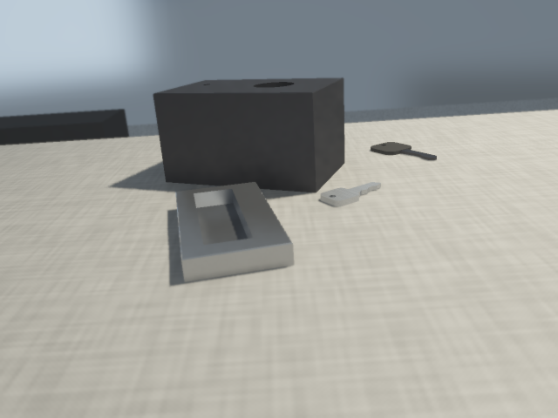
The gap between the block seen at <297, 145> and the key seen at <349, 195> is 0.011 metres.
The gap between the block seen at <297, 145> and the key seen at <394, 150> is 0.036 metres.
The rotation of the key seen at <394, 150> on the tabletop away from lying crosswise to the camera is 56 deg.
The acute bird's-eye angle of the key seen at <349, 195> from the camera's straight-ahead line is 57 deg.
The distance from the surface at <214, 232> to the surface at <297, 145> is 0.084 metres.
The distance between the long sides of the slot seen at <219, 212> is 0.023 metres.
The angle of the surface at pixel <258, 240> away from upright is 90 deg.
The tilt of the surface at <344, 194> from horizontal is 2 deg.
